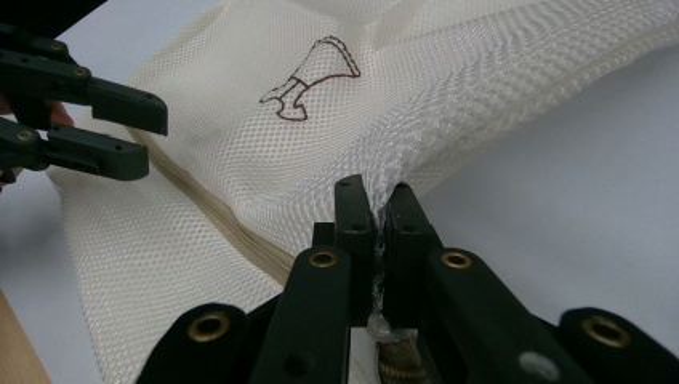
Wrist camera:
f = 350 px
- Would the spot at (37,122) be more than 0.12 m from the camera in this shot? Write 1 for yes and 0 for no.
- 1
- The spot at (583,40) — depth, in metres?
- 0.138 m
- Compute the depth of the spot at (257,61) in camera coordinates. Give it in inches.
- 11.3 in
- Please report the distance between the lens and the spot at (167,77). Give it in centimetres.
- 31.2 cm
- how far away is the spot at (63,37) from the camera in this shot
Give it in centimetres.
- 42.5 cm
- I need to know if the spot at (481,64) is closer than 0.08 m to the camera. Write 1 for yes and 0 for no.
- 0
